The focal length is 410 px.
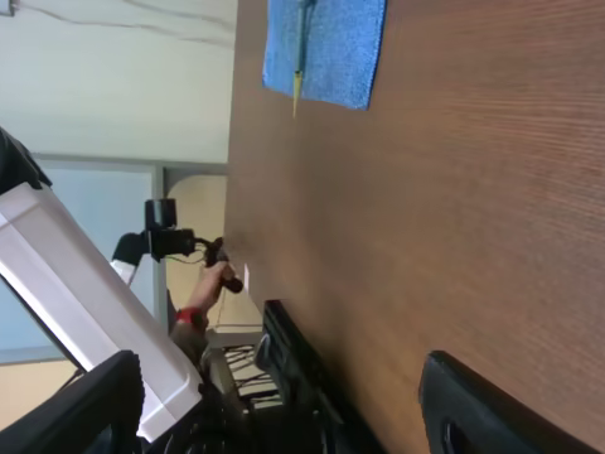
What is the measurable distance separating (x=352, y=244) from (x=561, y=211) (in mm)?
195

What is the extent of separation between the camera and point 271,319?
0.530m

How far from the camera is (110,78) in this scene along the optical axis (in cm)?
153.3

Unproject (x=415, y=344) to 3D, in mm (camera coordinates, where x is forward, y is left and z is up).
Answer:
(292, -78, -83)

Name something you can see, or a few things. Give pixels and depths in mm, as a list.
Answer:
- cloth (333, 52): 402 mm

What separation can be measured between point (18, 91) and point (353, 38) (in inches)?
60.43

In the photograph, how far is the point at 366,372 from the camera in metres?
0.354

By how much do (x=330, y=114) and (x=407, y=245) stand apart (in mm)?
174

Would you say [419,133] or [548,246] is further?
[419,133]

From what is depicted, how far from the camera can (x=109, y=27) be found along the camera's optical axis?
4.962 ft

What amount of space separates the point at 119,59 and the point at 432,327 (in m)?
1.645

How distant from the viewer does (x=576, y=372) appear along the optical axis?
7.37 inches

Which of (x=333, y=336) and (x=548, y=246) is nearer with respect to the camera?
(x=548, y=246)

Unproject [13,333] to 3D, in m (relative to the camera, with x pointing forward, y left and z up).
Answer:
(1.160, 0.852, -0.314)

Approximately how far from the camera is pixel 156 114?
160.9 centimetres

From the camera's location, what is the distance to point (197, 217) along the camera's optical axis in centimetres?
153.5

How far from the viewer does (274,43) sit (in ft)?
1.857

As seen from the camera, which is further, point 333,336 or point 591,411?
point 333,336
